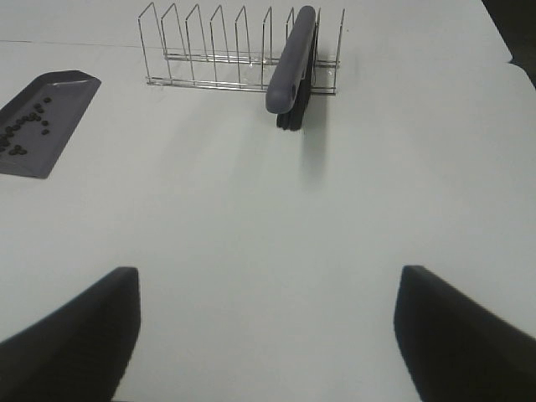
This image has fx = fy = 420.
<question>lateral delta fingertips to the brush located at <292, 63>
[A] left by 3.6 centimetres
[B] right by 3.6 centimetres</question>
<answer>[B] right by 3.6 centimetres</answer>
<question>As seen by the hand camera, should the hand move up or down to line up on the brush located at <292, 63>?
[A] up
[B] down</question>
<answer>[A] up</answer>
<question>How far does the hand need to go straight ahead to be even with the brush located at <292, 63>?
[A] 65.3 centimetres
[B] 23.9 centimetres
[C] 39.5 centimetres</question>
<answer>[C] 39.5 centimetres</answer>
